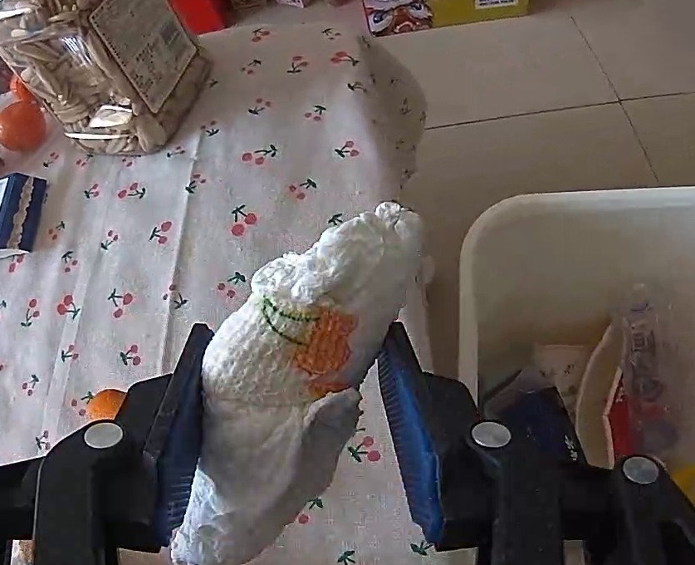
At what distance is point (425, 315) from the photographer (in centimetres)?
22.4

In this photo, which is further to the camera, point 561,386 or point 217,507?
point 561,386

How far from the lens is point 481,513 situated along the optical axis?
0.073 metres

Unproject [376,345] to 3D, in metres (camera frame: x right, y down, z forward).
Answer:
(0.007, 0.014, 0.117)

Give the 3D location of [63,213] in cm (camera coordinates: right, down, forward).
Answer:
(-17.4, -3.8, 27.9)

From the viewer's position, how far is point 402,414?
9.9 centimetres

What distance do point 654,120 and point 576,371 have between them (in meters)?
0.402

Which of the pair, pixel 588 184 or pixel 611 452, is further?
pixel 588 184

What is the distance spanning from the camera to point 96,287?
9.81 inches

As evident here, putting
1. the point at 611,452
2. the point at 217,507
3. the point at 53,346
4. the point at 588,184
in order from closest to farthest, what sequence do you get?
the point at 217,507
the point at 53,346
the point at 611,452
the point at 588,184

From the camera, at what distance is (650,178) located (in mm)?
557

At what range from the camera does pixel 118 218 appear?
0.873ft

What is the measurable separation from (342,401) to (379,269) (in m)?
0.029

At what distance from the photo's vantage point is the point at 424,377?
101mm

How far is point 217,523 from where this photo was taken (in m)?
0.101

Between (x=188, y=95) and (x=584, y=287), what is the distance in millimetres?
299

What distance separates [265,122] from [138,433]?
226 millimetres

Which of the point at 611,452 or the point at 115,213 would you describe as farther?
the point at 611,452

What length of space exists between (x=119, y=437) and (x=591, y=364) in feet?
1.310

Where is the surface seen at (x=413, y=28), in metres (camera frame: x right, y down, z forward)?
(0.112, -0.399, 0.741)

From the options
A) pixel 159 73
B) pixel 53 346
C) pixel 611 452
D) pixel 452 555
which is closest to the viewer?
pixel 452 555

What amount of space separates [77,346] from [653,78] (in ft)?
2.554

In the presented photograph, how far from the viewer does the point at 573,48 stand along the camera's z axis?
0.669 meters
